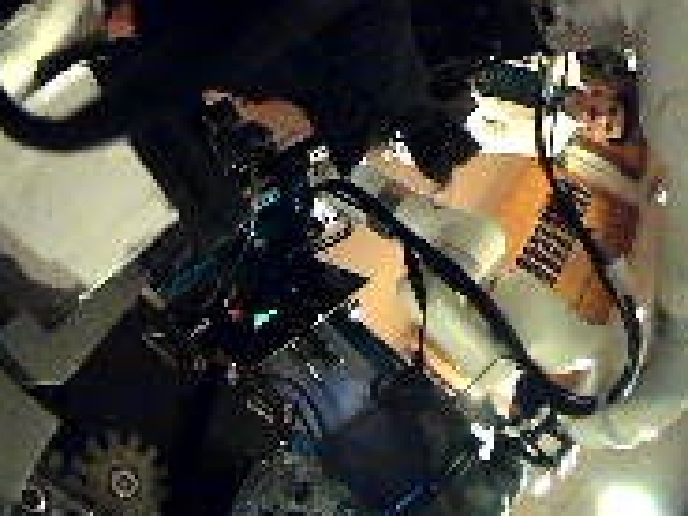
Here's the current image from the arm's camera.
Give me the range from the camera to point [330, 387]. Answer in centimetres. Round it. That's 83 centimetres.
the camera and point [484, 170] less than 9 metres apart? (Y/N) Y.
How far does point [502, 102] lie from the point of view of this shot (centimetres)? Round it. About 88 centimetres.
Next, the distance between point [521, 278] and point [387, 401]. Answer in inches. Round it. They're about 22 inches apart.
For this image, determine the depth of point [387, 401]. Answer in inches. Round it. It's 31 inches away.
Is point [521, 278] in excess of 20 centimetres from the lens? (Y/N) Y.
